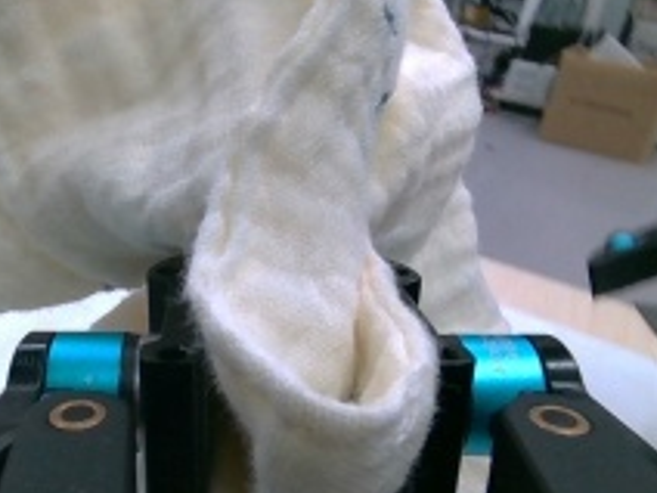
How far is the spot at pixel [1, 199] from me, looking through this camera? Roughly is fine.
Approximately 14 centimeters.
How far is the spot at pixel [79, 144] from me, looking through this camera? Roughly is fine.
Approximately 12 centimeters.
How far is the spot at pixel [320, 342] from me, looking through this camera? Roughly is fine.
Approximately 8 centimeters.
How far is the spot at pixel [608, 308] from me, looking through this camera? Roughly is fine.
Approximately 56 centimeters.
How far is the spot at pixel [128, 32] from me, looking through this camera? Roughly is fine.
Approximately 12 centimeters.
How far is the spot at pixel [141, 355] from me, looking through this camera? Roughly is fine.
Approximately 8 centimeters.
